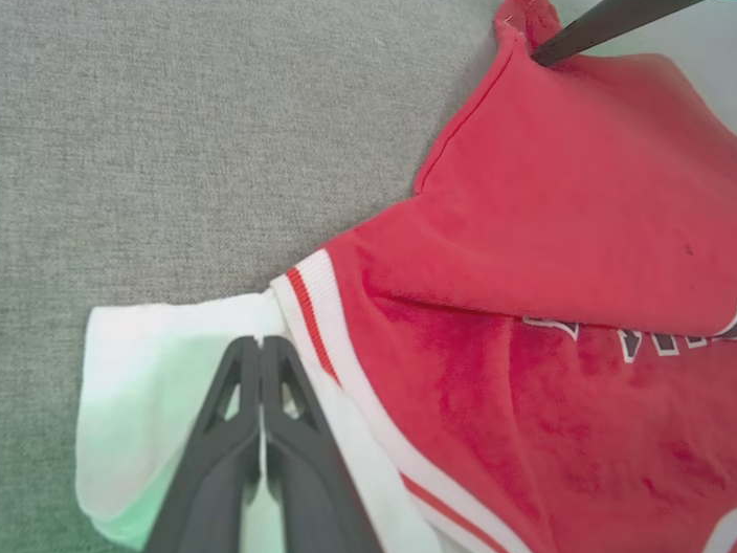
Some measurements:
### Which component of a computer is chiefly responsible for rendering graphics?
The graphics processing unit

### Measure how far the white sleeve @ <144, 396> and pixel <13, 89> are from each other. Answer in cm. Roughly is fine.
10 centimetres or so.

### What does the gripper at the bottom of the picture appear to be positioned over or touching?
The gripper is positioned at the white fabric beside the striped trim.

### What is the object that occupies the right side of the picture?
A red garment with white trim

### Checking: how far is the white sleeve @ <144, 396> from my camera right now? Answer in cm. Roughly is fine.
Its depth is about 11 centimetres.

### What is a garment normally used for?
A garment is normally worn to cover the body and keep it warm.

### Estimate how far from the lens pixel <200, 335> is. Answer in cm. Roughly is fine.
Pixel <200, 335> sits about 12 centimetres away.

